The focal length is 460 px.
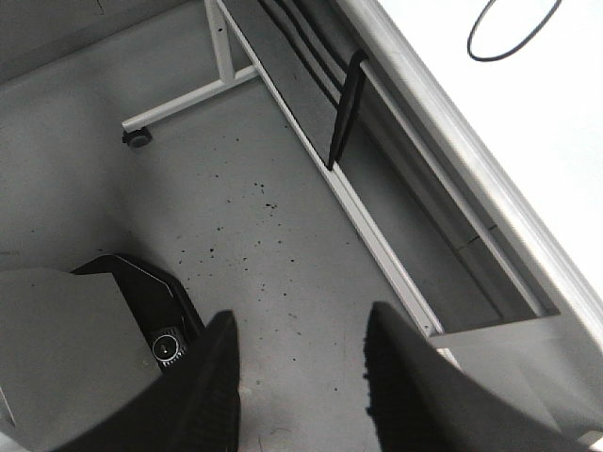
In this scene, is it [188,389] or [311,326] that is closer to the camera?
[188,389]

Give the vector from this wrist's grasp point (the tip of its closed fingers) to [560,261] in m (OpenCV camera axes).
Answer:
(0.162, -0.003, 0.180)

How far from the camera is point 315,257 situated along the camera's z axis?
3.657 ft

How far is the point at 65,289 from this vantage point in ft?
2.430

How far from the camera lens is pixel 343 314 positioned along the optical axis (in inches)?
42.40

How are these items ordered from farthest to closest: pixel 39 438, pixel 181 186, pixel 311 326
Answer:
pixel 181 186 > pixel 311 326 > pixel 39 438

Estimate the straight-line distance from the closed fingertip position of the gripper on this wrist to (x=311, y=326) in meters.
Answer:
0.974

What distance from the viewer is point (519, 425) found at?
6.6 centimetres

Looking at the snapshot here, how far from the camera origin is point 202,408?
0.252 ft

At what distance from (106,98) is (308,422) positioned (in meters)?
0.950

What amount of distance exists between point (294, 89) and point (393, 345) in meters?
0.629

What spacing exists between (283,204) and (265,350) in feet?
1.153

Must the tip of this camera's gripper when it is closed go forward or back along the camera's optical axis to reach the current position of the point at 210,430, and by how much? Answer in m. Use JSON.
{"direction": "back", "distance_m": 0.034}

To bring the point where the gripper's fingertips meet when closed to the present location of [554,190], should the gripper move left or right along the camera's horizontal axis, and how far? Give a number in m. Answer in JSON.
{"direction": "right", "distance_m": 0.155}

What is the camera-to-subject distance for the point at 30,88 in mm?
1226

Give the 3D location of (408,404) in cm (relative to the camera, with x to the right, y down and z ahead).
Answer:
(1.9, 3.4, 8.3)

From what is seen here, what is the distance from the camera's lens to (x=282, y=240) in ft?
3.690

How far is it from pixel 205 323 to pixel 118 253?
0.840 ft

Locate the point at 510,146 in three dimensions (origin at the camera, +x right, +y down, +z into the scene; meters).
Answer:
(0.134, -0.046, 0.305)

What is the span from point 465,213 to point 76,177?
1027 mm

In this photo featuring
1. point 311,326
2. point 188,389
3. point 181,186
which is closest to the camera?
point 188,389

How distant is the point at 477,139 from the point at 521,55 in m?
0.059

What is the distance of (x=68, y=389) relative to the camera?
0.614m

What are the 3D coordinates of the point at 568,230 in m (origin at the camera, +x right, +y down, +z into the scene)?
(0.164, 0.009, 0.291)

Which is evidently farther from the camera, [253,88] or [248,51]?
[253,88]

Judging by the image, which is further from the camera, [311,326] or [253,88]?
[253,88]

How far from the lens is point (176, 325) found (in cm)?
94.1
